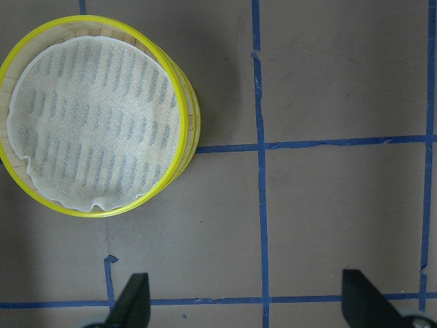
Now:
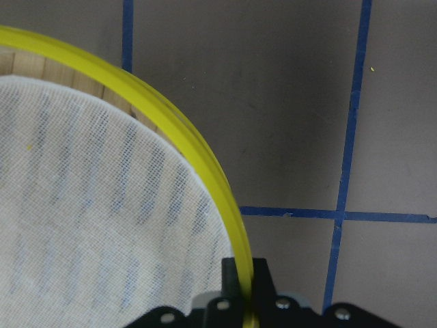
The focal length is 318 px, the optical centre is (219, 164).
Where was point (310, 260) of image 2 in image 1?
[408, 178]
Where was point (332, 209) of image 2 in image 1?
[422, 134]
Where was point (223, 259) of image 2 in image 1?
moved
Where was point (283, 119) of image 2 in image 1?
[376, 67]
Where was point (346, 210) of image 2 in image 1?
[434, 133]
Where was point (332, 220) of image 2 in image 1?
[423, 143]
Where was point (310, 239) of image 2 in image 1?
[407, 160]
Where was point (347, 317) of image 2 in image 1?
on the gripper
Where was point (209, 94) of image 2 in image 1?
[318, 55]
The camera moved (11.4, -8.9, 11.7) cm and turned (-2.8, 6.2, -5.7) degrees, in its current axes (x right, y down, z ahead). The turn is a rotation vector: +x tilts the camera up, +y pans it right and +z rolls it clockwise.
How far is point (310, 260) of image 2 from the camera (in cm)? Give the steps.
Same point in image 1: (408, 178)
Lens distortion: small
Corrected for the turn = (408, 178) rotated by (2.8, -6.2, 5.7) degrees = (362, 178)
Parallax in y = 178 − 260 = -82 px
Pixels from centre = 178 − 164 = 14 px
Depth = (focal length × move down − pixels from centre × move ahead) ÷ parallax = (318 × (-8.9) − 14 × 11.7) ÷ (-82) = (-2830.2 − 163.8) ÷ (-82) = -2994 ÷ (-82) = 36.5 cm
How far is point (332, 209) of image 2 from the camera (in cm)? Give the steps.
Same point in image 1: (422, 134)
Lens distortion: small
Corrected for the turn = (422, 134) rotated by (2.8, -6.2, 5.7) degrees = (380, 138)
Parallax in y = 138 − 209 = -71 px
Pixels from centre = 138 − 164 = -26 px
Depth = (focal length × move down − pixels from centre × move ahead) ÷ parallax = (318 × (-8.9) − (-26) × 11.7) ÷ (-71) = (-2830.2 − (-304.2)) ÷ (-71) = -2526 ÷ (-71) = 35.6 cm
